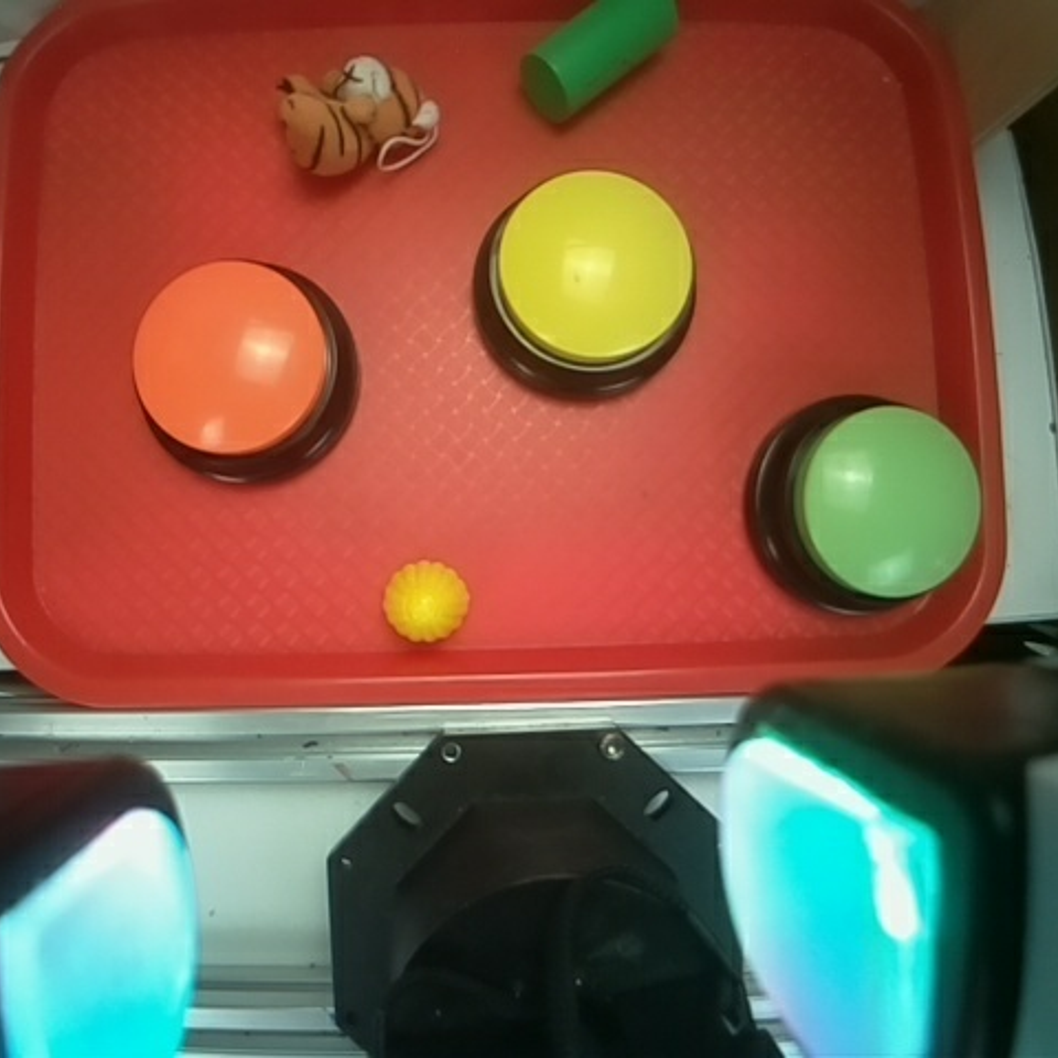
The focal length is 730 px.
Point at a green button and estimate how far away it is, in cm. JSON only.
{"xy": [880, 499], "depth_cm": 25.0}
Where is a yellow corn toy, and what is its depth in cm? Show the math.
Location: (426, 600)
Edge pixels: (389, 584), (464, 621)
Span in pixels = sqrt((464 - 389)**2 + (621 - 584)**2) = 84 px
Actual span ~ 3.1 cm
Distance from the camera = focal length * actual span / span in pixels = 730 * 3.1 / 84 = 26.9 cm
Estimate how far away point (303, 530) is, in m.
0.280
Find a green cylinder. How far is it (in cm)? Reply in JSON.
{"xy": [602, 54], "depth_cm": 26.5}
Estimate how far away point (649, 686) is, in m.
0.268
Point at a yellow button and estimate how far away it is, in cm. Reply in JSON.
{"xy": [594, 272], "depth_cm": 25.1}
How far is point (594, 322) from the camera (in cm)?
25.1
